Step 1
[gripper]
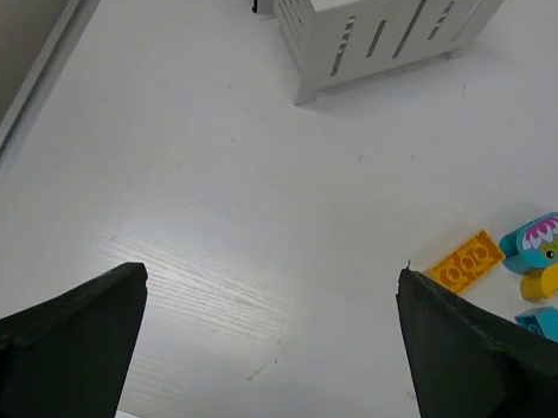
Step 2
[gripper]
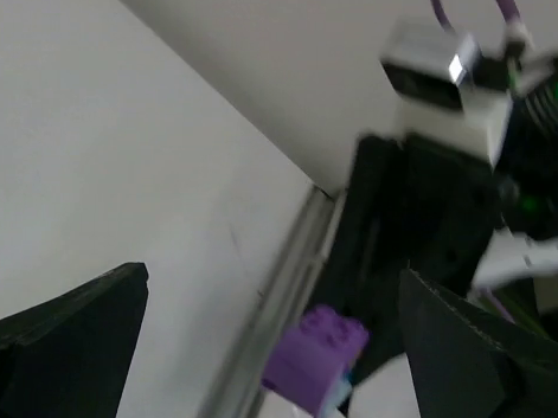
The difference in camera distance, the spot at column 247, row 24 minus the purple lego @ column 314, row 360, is 54.4cm.
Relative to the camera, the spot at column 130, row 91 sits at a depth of 65.7cm.
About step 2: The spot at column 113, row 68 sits 65.9cm from the camera.
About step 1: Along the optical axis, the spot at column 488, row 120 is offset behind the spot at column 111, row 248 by 6.1cm.
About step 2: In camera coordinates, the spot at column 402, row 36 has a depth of 23.0cm.
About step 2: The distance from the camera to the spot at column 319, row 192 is 83.3cm.
